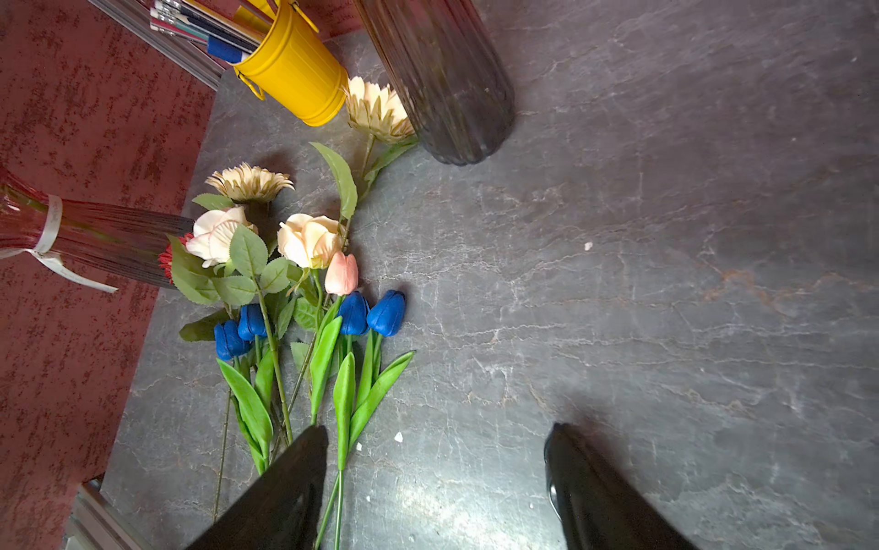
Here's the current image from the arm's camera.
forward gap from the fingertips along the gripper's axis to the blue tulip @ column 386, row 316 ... 0.187 metres
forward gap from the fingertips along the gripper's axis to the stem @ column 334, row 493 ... 0.122 metres
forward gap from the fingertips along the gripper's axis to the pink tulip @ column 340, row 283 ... 0.228 metres
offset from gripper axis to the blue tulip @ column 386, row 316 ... Left 0.049 metres; down 0.084 metres
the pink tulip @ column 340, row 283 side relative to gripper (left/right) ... Left
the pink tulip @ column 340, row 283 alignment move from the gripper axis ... Left 0.103 metres; down 0.074 metres
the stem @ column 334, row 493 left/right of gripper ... Left
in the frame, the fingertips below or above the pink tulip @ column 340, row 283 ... Below
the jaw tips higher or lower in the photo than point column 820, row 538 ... Higher
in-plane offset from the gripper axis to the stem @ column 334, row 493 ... Left 0.103 metres; down 0.242 metres
